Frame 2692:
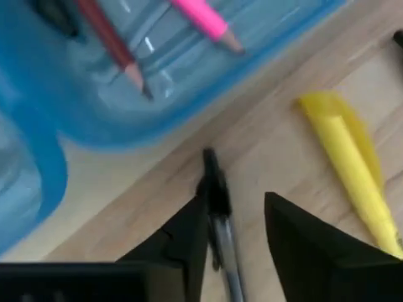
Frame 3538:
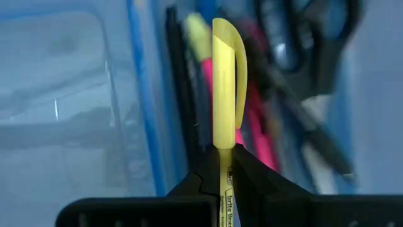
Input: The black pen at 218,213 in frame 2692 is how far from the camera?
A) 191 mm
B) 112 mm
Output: B
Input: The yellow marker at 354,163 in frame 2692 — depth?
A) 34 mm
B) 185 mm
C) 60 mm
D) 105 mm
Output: D
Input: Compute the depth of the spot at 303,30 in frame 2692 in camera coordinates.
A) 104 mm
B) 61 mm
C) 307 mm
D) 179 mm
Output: A
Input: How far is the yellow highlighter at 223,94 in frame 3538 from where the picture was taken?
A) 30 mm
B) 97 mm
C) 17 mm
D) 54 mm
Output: B
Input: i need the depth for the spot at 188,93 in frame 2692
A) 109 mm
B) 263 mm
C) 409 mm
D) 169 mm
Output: A
